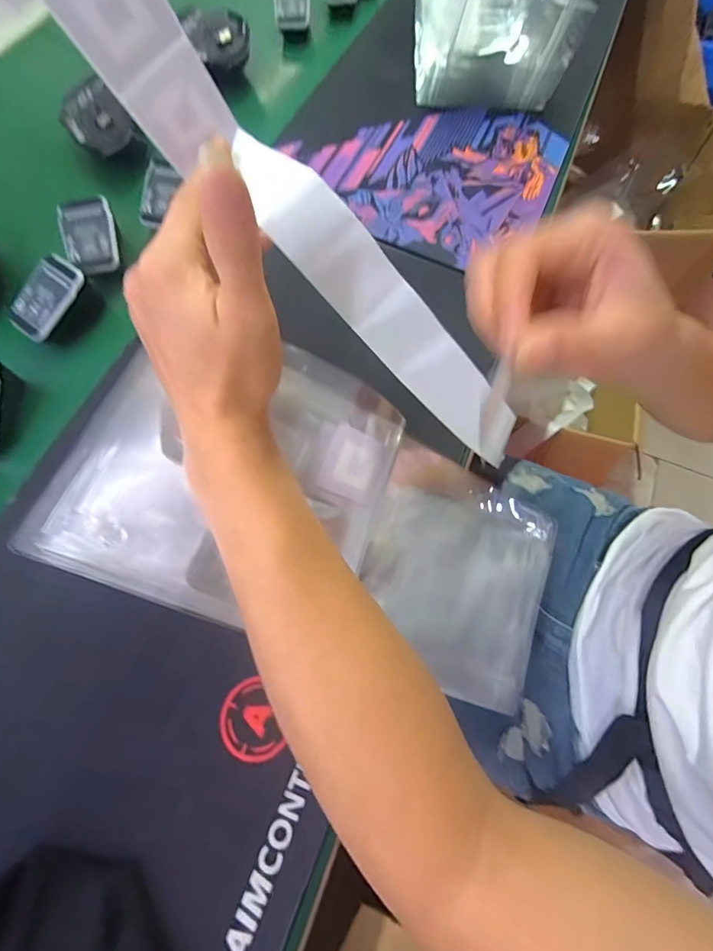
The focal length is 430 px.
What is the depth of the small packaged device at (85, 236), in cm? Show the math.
Endpoints: (81, 200), (99, 276)
Physical size ≈ 7.2 cm
Size in the image = √((99 - 81)² + (276 - 200)²) = 78 px
Depth = focal length × physical size / size in the image = 430 × 7.2 / 78 = 39.7 cm
